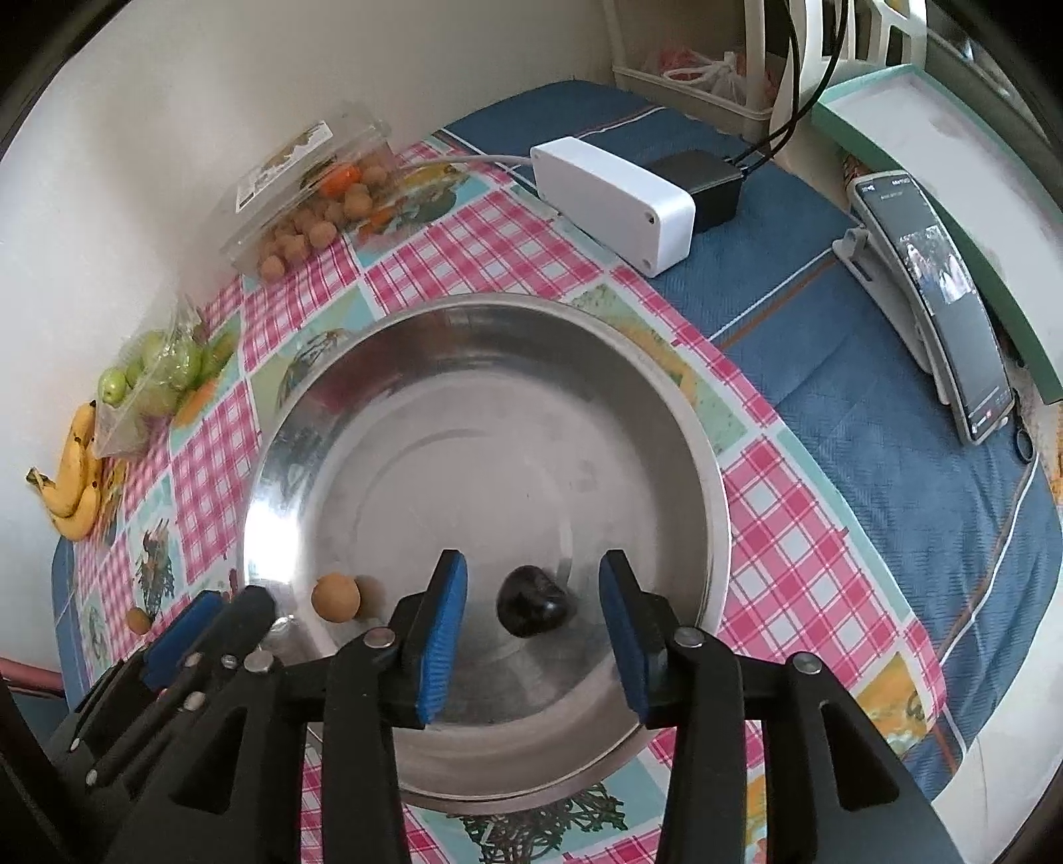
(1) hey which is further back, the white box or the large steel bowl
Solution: Farther: the white box
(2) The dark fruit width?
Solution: 2.7 centimeters or so.
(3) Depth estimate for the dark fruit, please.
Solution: Roughly 14.4 centimeters from the viewpoint.
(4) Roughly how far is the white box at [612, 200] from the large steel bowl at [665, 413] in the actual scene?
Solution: The distance is about 12.6 centimeters.
